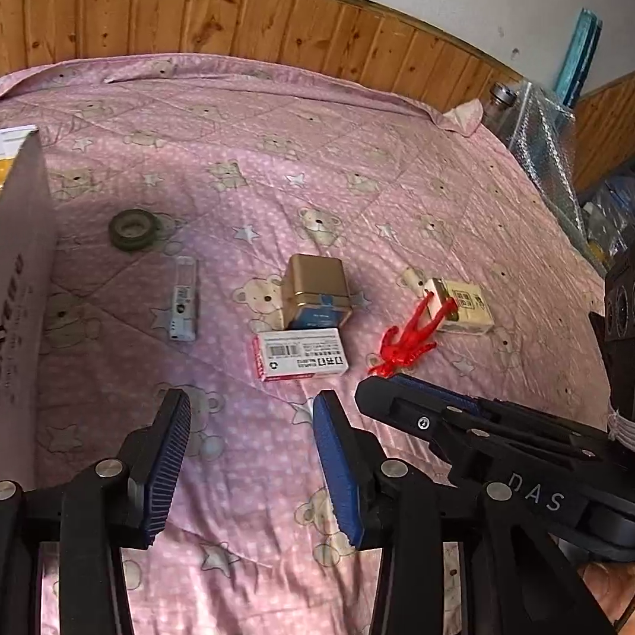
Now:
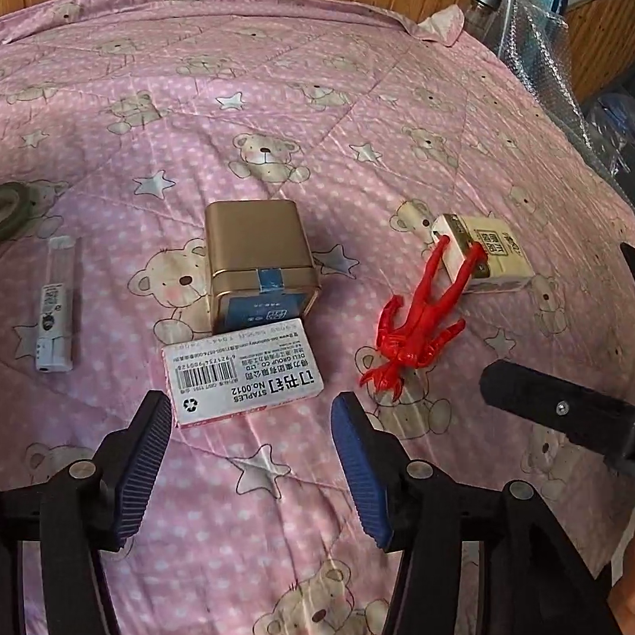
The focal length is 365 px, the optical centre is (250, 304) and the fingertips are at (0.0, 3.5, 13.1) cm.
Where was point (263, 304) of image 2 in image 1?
[319, 315]
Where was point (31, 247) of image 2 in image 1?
[160, 259]
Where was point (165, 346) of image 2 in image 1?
[257, 333]
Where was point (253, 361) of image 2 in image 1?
[309, 347]
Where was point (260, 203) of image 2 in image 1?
[318, 257]
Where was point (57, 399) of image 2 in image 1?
[183, 357]
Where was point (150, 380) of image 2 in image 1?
[244, 353]
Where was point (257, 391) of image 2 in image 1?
[311, 363]
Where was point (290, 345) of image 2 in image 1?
[331, 342]
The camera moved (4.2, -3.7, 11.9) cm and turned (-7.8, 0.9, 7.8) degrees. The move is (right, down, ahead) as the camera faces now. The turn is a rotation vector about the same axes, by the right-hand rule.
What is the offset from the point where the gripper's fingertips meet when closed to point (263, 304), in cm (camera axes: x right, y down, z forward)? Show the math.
In image 1: (319, 315)
Lens distortion: small
With the camera's turn undone = (319, 315) rotated by (7.8, -0.9, -7.8) degrees = (311, 256)
Disparity in x = 311 - 263 = 48 px
Pixels from centre = 311 - 250 = 61 px
Depth = (focal length * move right - pixels from centre * move ahead) / disparity = (365 * 4.2 - 61 * 11.9) / 48 = (1533 - 725.9) / 48 = 807.1 / 48 = 16.8 cm
Right of the camera = (x - centre x) * depth / focal length = (263 - 250) * 16.8 / 365 = 0.6 cm
Down from the camera = (y - centre y) * depth / focal length = (304 - 304) * 16.8 / 365 = 0.0 cm
From the fingertips = (right, down, depth) - fingertips = (0.6, 0.0, 16.8) - (0.0, 3.5, 13.1) = (0.6, -3.5, 3.7) cm
Is that point where the fingertips would close? no
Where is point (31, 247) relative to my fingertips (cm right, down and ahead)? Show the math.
In image 1: (160, 259)
Lens distortion: too large to triangulate
Depth ≈ 19.6 cm
Right of the camera ≈ -13.6 cm
Down from the camera ≈ -3.6 cm
From the fingertips = (right, down, depth) - fingertips = (-13.6, -3.6, 19.6) - (0.0, 3.5, 13.1) = (-13.6, -7.1, 6.5) cm
Is that point where the fingertips would close? no
